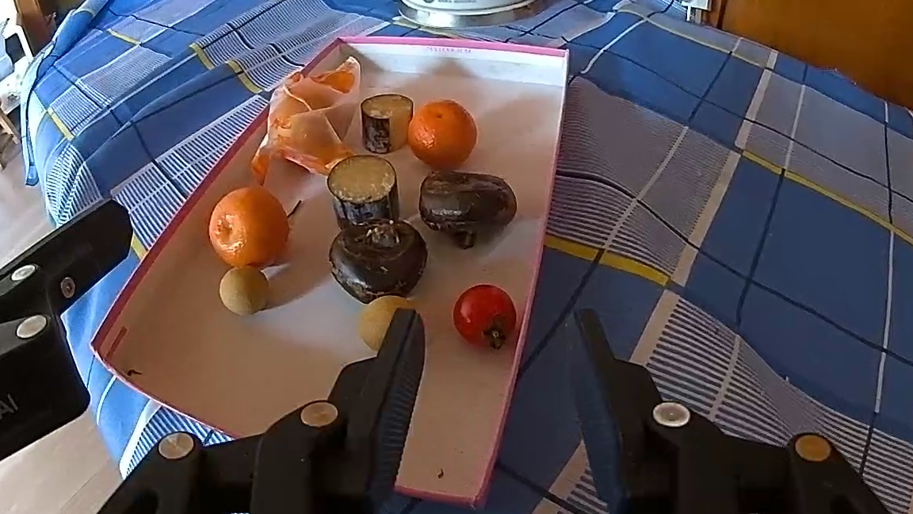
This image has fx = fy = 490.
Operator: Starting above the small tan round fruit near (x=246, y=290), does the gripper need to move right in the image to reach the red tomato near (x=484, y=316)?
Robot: yes
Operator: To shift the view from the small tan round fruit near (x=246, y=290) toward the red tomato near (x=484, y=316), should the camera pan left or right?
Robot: right
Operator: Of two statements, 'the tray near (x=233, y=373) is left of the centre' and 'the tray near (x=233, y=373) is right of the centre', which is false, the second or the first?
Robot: the second
